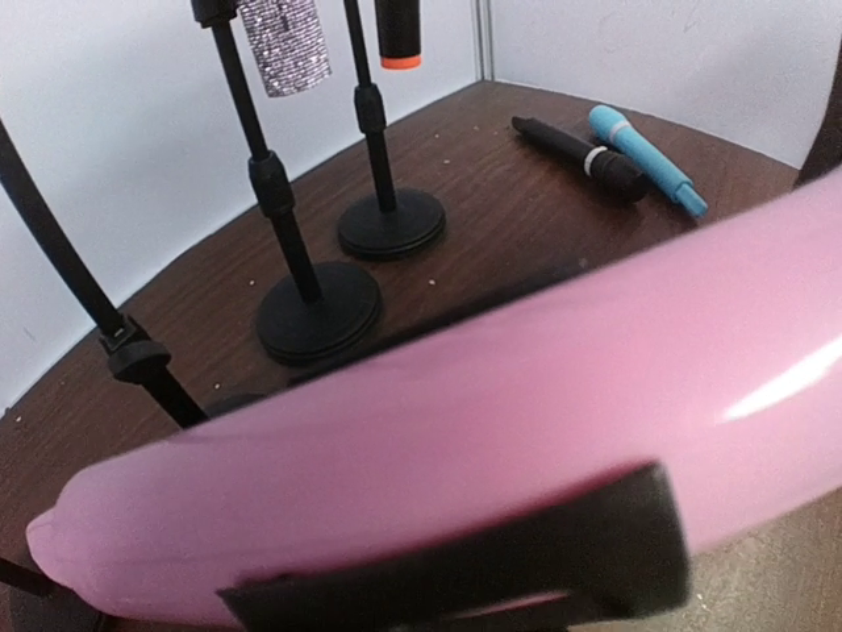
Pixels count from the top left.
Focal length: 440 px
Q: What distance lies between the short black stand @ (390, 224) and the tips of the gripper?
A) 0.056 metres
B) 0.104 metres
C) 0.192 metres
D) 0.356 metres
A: D
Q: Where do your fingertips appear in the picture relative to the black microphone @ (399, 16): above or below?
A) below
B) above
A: A
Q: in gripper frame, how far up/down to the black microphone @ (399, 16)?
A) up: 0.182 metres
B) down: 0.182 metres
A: A
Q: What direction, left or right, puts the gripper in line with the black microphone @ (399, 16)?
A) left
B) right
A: A
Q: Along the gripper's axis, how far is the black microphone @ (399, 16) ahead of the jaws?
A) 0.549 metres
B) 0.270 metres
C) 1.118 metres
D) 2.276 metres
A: B
